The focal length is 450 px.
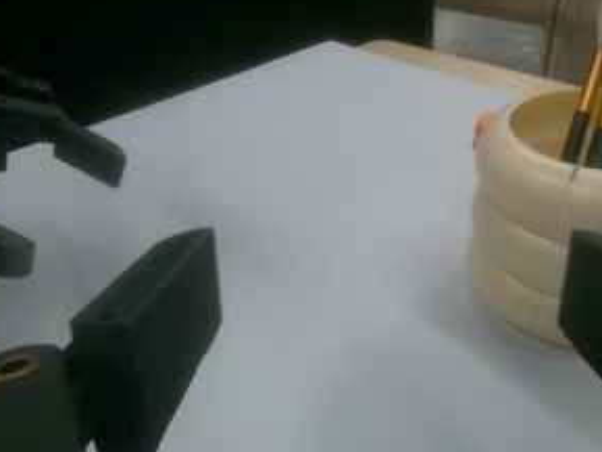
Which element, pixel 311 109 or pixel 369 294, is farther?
pixel 311 109

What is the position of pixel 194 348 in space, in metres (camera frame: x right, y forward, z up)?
(-0.019, 0.086, -0.023)

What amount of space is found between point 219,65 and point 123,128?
1.409 feet

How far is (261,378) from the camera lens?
0.236 meters

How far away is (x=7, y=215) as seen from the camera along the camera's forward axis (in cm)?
39.7

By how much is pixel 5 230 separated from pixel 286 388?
14.3 cm

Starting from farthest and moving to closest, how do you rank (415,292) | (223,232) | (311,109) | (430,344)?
1. (311,109)
2. (223,232)
3. (415,292)
4. (430,344)

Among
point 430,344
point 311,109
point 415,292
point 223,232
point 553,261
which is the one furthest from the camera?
point 311,109

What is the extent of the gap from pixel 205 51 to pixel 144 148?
46.2 cm

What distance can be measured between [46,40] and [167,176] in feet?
1.399

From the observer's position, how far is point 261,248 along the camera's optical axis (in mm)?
314

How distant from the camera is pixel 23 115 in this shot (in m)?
0.243

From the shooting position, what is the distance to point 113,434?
70mm

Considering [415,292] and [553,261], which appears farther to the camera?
[415,292]

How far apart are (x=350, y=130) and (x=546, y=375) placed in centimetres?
28.2

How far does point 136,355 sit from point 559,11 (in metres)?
1.815

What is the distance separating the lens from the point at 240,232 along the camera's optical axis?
13.09 inches

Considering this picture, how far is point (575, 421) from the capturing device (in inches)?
7.36

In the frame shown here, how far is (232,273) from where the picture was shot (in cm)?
30.1

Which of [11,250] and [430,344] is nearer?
[11,250]

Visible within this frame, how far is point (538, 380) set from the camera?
0.672ft

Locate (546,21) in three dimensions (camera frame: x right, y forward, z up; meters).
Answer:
(0.864, 1.498, 0.720)

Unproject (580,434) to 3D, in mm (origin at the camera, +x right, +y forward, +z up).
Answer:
(119, 183, -90)
